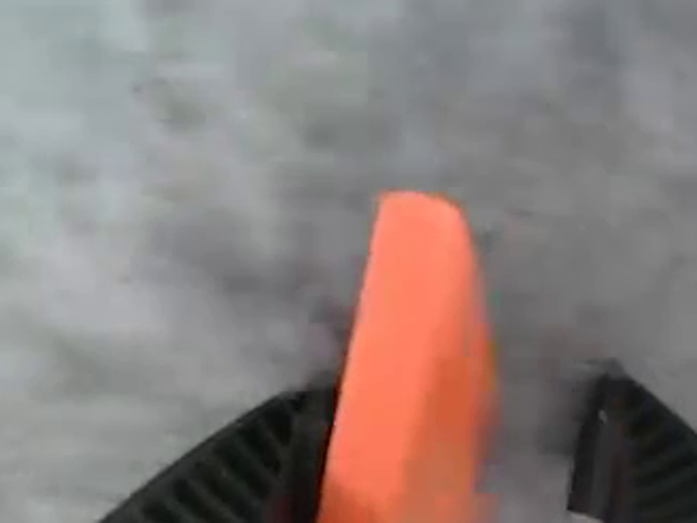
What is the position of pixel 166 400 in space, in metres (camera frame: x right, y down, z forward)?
(-0.022, 0.017, 0.121)

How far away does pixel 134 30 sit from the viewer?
107mm

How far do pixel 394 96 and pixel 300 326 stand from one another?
1.18 inches

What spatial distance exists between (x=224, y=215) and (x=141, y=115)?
0.047 ft

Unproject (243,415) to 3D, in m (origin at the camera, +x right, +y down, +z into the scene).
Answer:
(-0.013, 0.019, 0.117)

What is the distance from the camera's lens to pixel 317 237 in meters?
0.113

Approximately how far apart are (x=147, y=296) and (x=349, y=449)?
0.099 feet

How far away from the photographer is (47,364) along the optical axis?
0.392 ft

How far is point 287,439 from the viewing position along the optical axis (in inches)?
4.52

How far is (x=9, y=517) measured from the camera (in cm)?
12.6

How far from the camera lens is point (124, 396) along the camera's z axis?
0.395 ft

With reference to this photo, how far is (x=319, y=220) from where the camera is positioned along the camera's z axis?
0.113 metres

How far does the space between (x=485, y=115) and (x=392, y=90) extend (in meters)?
0.011

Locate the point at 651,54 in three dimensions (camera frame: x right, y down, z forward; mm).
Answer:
(34, -23, 105)

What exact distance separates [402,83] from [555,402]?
0.145 feet

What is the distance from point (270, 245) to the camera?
4.48 inches

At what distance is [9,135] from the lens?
0.364ft

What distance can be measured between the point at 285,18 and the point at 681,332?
2.37 inches
